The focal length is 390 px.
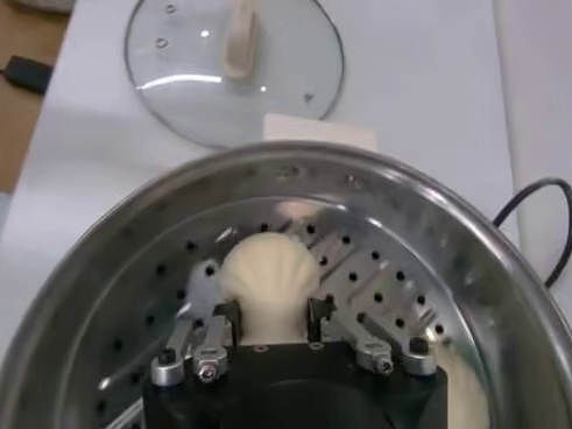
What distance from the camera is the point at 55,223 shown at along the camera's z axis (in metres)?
0.392

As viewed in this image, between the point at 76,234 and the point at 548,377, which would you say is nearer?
the point at 548,377

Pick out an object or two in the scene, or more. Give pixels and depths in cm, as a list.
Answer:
- steamer (113, 292): 24.2 cm
- bun (272, 273): 22.8 cm

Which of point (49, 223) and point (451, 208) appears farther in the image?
point (49, 223)

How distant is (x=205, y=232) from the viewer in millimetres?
267

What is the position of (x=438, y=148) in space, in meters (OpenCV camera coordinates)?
(0.195, -0.084, 0.511)

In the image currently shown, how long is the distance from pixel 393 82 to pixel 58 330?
19.06 inches

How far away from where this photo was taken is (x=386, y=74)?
1.734 feet

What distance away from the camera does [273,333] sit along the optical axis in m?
0.220

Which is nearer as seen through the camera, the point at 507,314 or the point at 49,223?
the point at 507,314

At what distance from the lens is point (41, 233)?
1.267 feet

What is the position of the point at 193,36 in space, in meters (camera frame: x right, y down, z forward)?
(-0.116, -0.223, 0.476)

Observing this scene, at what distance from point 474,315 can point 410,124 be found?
31.5 cm

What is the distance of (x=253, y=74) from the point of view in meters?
0.477

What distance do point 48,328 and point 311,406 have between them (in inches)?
6.81

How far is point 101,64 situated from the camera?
1.499 feet

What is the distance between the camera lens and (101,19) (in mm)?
475

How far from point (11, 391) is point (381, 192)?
0.230 meters
